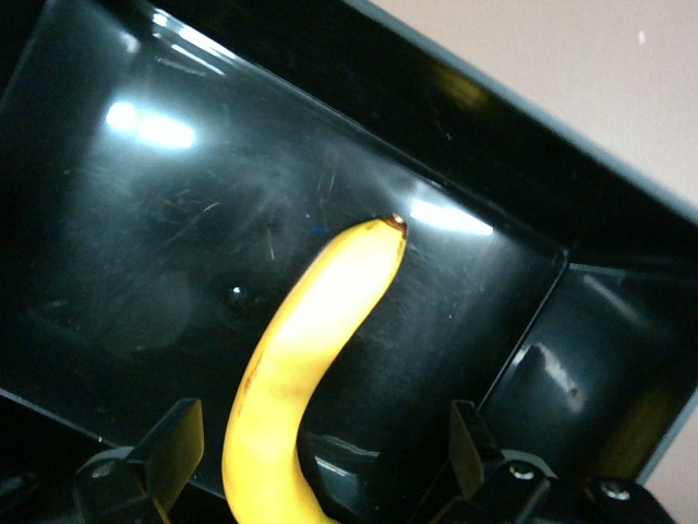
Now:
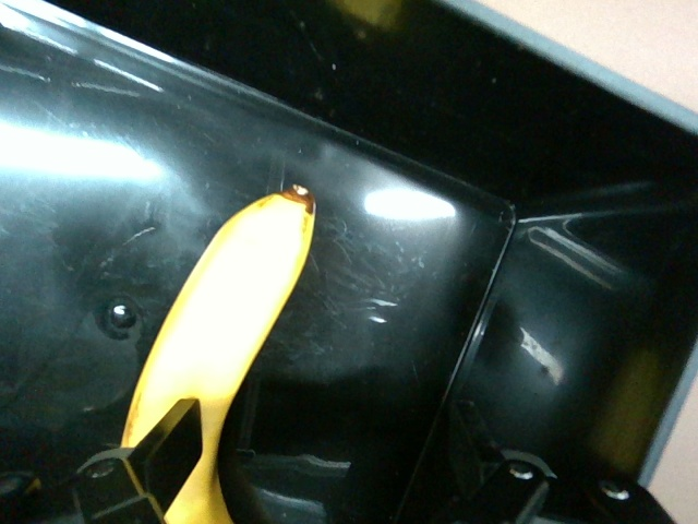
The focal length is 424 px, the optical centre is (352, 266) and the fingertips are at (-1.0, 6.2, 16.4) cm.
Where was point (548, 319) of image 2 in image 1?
[582, 350]
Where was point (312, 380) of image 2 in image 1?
[379, 369]
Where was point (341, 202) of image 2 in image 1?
[425, 229]
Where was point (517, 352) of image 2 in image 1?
[552, 372]
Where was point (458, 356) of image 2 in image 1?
[500, 368]
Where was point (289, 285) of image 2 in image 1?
[379, 294]
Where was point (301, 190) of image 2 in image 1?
[398, 218]
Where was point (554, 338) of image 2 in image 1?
[586, 367]
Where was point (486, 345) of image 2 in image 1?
[526, 363]
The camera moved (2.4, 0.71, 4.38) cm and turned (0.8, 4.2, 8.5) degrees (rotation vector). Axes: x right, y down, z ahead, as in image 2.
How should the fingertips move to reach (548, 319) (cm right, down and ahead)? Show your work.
In image 1: (582, 350)
Lens distortion: small
Corrected for the turn = (582, 350) rotated by (-0.8, -4.2, -8.5) degrees = (554, 321)
Shift in x = 554 - 548 = 6 px, too small to triangulate
Estimated depth ≈ 16.1 cm
Right of the camera = (x - centre x) * depth / focal length = (548 - 352) * 16.1 / 424 = 7.4 cm
Down from the camera = (y - centre y) * depth / focal length = (319 - 266) * 16.1 / 424 = 2.0 cm
From the fingertips = (right, down, depth) - fingertips = (7.4, 2.0, 16.1) - (-1.0, 6.2, 16.4) = (8.4, -4.2, -0.3) cm
Between the fingers? no
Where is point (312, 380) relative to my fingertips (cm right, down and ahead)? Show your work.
In image 1: (379, 369)
Lens distortion: small
Corrected for the turn = (379, 369) rotated by (-0.8, -4.2, -8.5) degrees = (363, 372)
Shift in x = 363 - 312 = 51 px
Pixels from centre = 363 - 352 = 11 px
Depth = (focal length * move right - pixels from centre * move ahead) / shift = (424 * 2.4 - 11 * 4.38) / 51 = (1017.6 - 48.18) / 51 = 969.42 / 51 = 19.0 cm
Right of the camera = (x - centre x) * depth / focal length = (312 - 352) * 19.0 / 424 = -1.8 cm
Down from the camera = (y - centre y) * depth / focal length = (380 - 266) * 19.0 / 424 = 5.1 cm
From the fingertips = (right, down, depth) - fingertips = (-1.8, 5.1, 19.0) - (-1.0, 6.2, 16.4) = (-0.8, -1.1, 2.6) cm
Between the fingers? no
